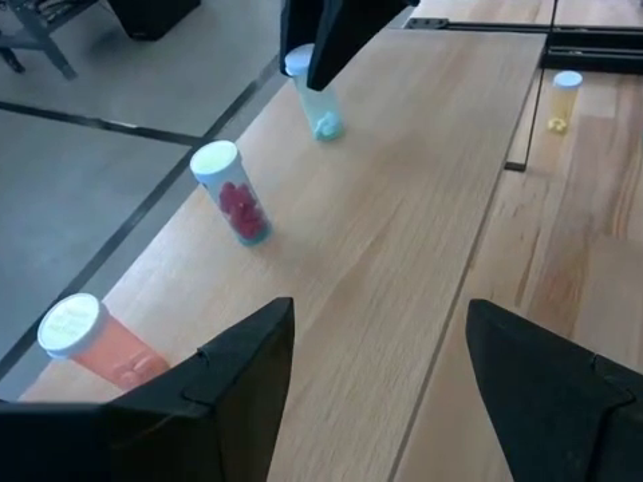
Question: I'm wondering how far the spot at <608, 22> is from the spot at <568, 233>. Use mm. Return JSON.
Answer: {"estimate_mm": 365}

Question: Next: the spot at <43, 118> or the spot at <319, 190>, which is closer to the camera? Return JSON.
Answer: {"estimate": "spot at <319, 190>"}

Question: Let me check the distance from the spot at <453, 396> to the spot at <43, 118>. Use mm. Return JSON.
Answer: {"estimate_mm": 2983}

Question: How far is the spot at <430, 371> away from the spot at <50, 155>? Use mm. Return JSON.
Answer: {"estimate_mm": 2634}

Question: Depth estimate for the spot at <568, 233>, please. Use mm. Return JSON.
Answer: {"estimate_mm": 383}

Question: Measured from the camera, is the spot at <430, 371> farther than the spot at <50, 155>? Return JSON.
Answer: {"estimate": false}

Question: Which one is more distant from the lens: the spot at <608, 22> or the spot at <453, 396>? Return JSON.
Answer: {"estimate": "spot at <608, 22>"}

